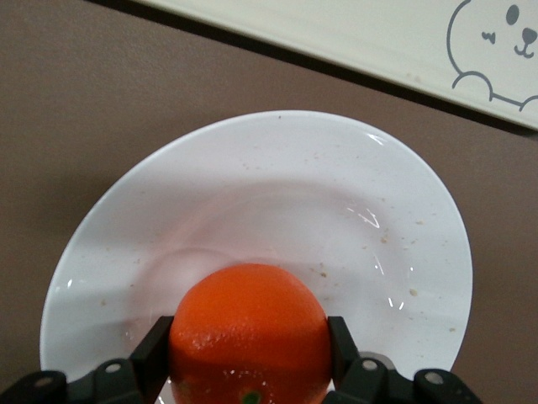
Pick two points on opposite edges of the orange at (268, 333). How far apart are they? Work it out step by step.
Physical size ≈ 6.7 cm
Edge pixels: (170, 333), (329, 333)
Size in the image = 329 − 170 = 159 px
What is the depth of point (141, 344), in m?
0.129
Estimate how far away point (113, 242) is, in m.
0.144
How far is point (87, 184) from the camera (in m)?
0.159
